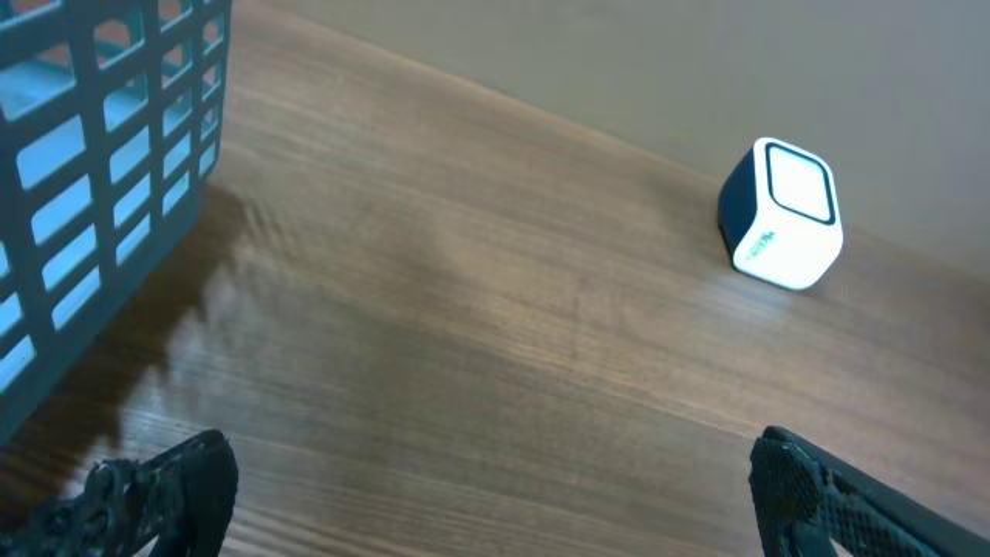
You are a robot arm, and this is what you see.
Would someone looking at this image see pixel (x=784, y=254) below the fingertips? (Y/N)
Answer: N.
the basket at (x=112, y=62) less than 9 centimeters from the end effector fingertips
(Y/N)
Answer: N.
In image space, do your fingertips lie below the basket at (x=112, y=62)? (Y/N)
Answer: Y.
